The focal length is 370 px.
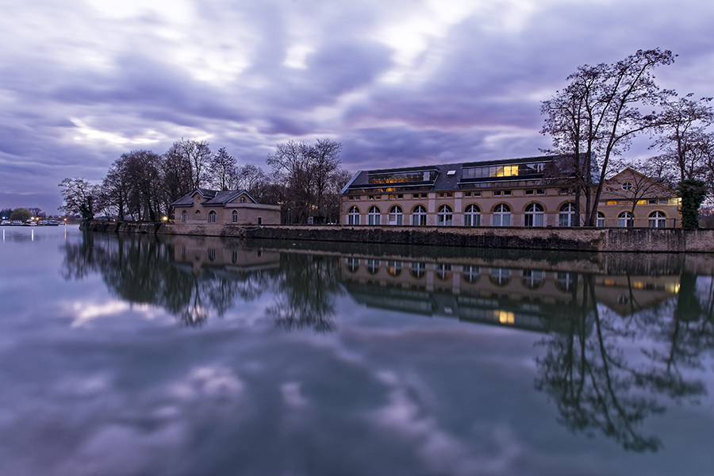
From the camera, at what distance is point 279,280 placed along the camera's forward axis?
13.4m

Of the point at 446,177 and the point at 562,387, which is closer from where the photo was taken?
the point at 562,387

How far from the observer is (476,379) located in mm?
4891

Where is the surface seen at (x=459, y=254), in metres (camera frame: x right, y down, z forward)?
(6.87, 1.09, 24.67)

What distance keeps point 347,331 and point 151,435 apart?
398 centimetres

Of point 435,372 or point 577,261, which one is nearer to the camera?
point 435,372

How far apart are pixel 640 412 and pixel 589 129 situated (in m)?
29.0

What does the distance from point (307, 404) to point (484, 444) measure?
1.89 meters

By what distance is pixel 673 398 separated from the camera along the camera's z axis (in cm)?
451

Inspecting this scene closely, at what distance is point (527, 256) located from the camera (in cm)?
2306

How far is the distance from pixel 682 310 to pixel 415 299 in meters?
6.46

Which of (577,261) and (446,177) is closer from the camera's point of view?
(577,261)

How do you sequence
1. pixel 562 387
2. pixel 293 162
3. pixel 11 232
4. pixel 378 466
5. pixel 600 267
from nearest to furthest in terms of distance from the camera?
pixel 378 466
pixel 562 387
pixel 600 267
pixel 293 162
pixel 11 232

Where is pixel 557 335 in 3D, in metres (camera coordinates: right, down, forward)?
(3.76, 1.82, 6.92)

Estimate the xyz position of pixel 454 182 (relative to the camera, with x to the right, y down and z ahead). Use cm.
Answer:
(1128, -640, 4281)

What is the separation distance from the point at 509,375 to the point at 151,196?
61.3 meters

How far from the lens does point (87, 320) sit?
7.65 m

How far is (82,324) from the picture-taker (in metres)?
7.32

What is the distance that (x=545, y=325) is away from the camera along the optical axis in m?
7.59

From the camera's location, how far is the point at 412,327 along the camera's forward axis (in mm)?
7449

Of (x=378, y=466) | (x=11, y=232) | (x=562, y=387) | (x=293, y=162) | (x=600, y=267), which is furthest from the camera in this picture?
(x=11, y=232)

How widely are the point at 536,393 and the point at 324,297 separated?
21.5 ft

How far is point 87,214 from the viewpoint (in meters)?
64.9
